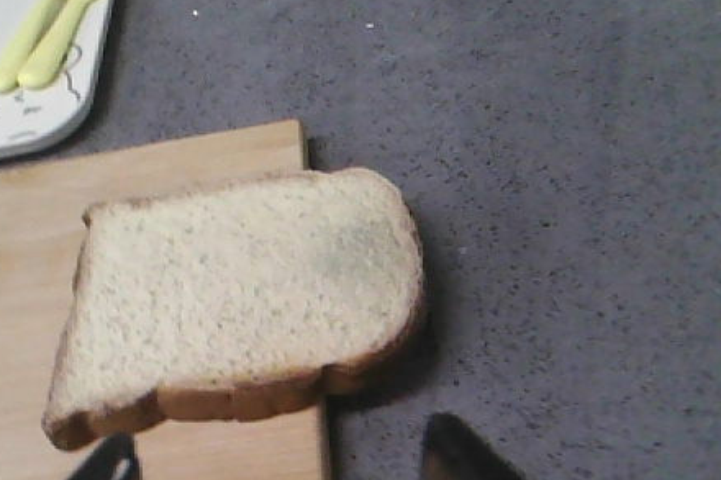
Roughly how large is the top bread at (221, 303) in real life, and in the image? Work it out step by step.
Real size ≈ 13.6 cm
Endpoints: (64, 329), (422, 272)
Size in pixels = sqrt((422 - 64)^2 + (329 - 272)^2) = 363 px
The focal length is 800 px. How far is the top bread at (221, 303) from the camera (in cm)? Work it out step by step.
Depth = focal length * real size / size in pixels = 800 * 13.6 / 363 = 30.0 cm
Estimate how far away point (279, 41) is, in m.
0.476
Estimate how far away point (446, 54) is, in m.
0.430
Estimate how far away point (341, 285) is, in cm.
29.3
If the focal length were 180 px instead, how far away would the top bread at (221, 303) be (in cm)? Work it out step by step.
Depth = focal length * real size / size in pixels = 180 * 13.6 / 363 = 6.7 cm
